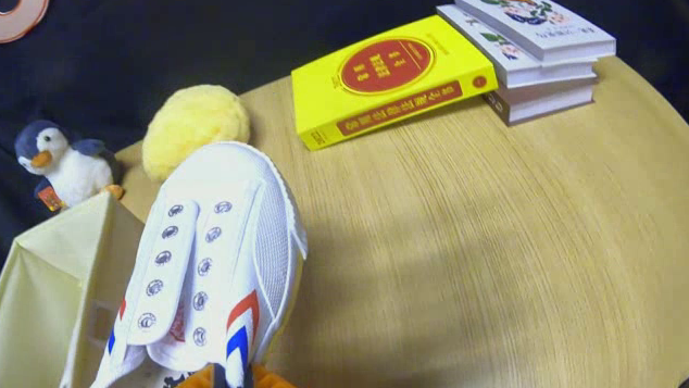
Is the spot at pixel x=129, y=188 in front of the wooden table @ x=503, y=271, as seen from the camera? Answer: No.
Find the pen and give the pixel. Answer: I can't see the pen here.
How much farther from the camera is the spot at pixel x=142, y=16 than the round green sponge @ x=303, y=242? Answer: This image doesn't seem to have a round green sponge in it.
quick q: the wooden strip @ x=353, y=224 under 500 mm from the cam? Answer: The camera can't see the wooden strip from here.
